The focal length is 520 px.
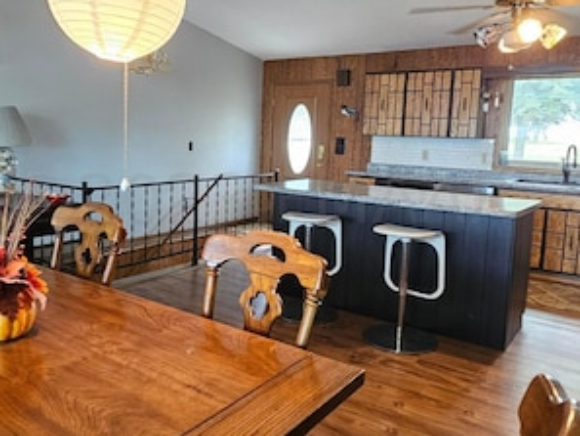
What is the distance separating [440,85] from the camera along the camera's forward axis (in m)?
5.93

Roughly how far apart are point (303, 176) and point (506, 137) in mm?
2678

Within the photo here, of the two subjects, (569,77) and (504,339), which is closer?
(504,339)

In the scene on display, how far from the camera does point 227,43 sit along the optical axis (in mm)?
6816

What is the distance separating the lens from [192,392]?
122cm

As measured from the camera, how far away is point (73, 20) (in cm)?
152

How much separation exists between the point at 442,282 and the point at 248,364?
2.14m

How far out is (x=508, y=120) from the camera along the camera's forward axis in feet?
18.8

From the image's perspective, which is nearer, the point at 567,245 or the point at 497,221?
the point at 497,221

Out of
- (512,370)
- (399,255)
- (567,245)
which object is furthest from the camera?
(567,245)

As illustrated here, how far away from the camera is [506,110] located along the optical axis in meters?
5.71

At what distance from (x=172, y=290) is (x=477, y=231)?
7.78 feet

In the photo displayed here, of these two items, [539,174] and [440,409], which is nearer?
[440,409]

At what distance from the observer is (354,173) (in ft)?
21.5

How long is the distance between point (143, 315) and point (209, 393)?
55cm

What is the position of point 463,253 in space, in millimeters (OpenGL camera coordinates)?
(1115, -220, -3445)

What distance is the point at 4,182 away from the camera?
4.36 m

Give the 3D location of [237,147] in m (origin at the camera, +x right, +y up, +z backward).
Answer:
(-0.76, 1.01, -7.29)

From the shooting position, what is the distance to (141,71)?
18.0 feet

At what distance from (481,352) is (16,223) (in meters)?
2.83

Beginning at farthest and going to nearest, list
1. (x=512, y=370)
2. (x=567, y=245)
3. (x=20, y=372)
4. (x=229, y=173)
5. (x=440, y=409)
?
(x=229, y=173)
(x=567, y=245)
(x=512, y=370)
(x=440, y=409)
(x=20, y=372)

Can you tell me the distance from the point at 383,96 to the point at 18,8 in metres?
4.04

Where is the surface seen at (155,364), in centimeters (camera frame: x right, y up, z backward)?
(-35, -38, -135)
